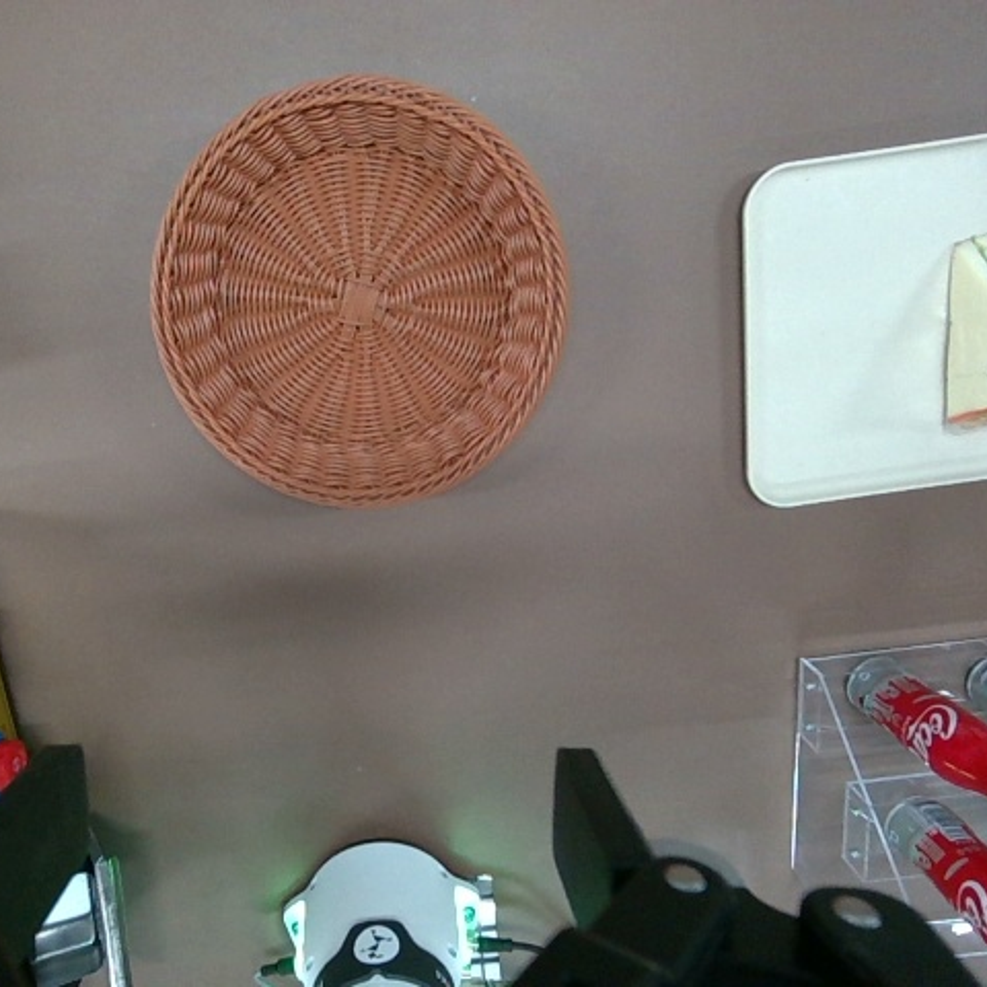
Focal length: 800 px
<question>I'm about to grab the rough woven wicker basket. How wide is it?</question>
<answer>Approximately 286 millimeters</answer>
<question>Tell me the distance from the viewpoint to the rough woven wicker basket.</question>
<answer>Approximately 594 millimeters</answer>
